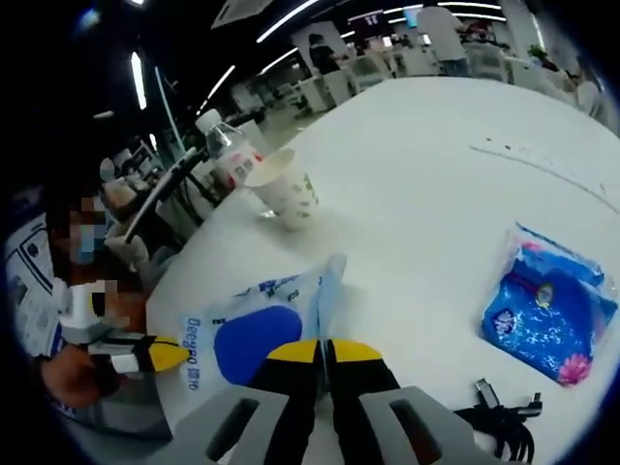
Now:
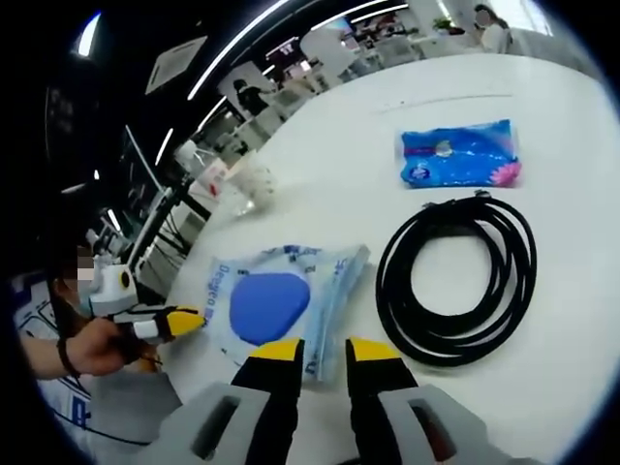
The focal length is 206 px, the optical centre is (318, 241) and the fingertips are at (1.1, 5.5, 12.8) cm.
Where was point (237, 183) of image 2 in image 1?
[262, 196]
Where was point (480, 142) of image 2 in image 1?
[579, 310]
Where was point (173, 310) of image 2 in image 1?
[154, 342]
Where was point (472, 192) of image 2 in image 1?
[529, 394]
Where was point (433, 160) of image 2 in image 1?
[528, 310]
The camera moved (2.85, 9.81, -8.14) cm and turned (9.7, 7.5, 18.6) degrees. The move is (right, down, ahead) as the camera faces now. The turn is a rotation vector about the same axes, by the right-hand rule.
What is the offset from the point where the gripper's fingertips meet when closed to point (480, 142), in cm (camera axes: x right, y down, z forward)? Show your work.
Match in image 1: (579, 310)
Lens distortion: too large to triangulate
Estimated depth ≈ 14.3 cm
Right of the camera ≈ 16.5 cm
Down from the camera ≈ -10.1 cm
Offset = (right, down, depth) - fingertips = (16.5, -10.1, 14.3) - (1.1, 5.5, 12.8) = (15.4, -15.6, 1.5) cm
If I closed now, would that point be between the fingertips? no
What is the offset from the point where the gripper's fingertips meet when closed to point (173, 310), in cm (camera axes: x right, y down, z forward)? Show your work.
Match in image 1: (154, 342)
Lens distortion: too large to triangulate
Estimated depth ≈ 20.6 cm
Right of the camera ≈ -18.7 cm
Down from the camera ≈ 8.9 cm
Offset = (right, down, depth) - fingertips = (-18.7, 8.9, 20.6) - (1.1, 5.5, 12.8) = (-19.8, 3.4, 7.8) cm
If I closed now, would that point be between the fingertips? no
